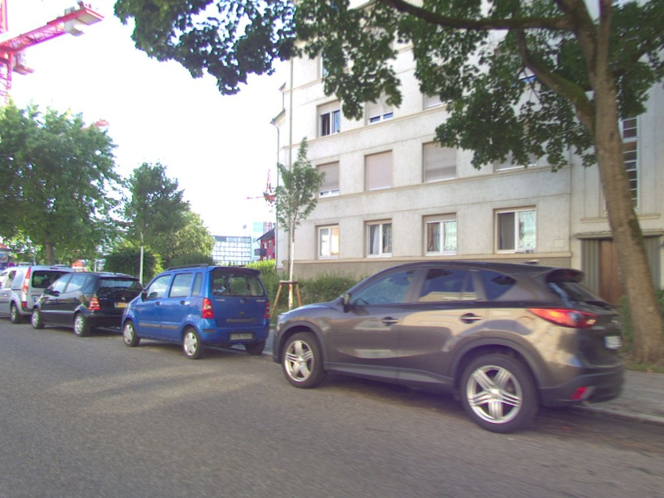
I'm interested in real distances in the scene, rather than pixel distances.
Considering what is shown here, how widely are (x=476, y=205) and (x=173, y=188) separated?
12527 mm

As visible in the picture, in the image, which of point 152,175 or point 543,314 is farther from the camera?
point 152,175

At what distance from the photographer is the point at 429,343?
16.5ft

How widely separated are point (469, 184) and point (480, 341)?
15385 mm

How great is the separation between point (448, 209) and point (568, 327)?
15.7 meters

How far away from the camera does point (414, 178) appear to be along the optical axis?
68.2 ft

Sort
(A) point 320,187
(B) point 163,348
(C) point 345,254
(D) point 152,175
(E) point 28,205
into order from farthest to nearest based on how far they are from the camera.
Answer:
1. (E) point 28,205
2. (C) point 345,254
3. (D) point 152,175
4. (A) point 320,187
5. (B) point 163,348

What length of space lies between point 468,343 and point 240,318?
519cm

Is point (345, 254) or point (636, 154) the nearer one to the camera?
point (636, 154)

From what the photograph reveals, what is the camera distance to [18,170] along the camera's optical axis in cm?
2577

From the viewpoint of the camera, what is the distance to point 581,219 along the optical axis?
53.4 ft

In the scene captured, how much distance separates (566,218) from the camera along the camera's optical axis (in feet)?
54.1

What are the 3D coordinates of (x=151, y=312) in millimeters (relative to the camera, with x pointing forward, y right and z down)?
(9548, -3499, 1199)

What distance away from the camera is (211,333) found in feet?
27.6

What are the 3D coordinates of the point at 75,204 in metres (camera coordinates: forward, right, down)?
(26.64, -13.77, -2.31)

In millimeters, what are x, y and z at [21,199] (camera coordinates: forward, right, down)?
(25594, -15968, -2455)

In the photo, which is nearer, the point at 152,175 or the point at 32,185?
the point at 152,175

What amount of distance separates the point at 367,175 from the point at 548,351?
1905cm

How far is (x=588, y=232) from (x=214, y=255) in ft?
124

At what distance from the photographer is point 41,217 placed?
25.5 metres

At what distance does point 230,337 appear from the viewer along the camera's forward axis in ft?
28.7

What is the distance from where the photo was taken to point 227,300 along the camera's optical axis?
1037 centimetres

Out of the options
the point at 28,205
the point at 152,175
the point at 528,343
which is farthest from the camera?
the point at 28,205
